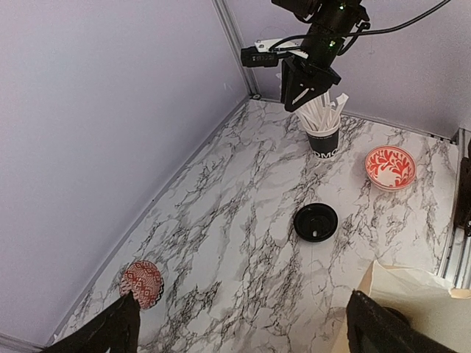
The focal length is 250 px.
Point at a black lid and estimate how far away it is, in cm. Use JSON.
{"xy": [316, 220], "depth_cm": 49.2}
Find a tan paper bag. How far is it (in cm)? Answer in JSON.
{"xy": [437, 309], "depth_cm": 18.7}
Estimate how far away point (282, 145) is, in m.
0.67
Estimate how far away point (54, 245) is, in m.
0.51
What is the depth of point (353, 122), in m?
0.63
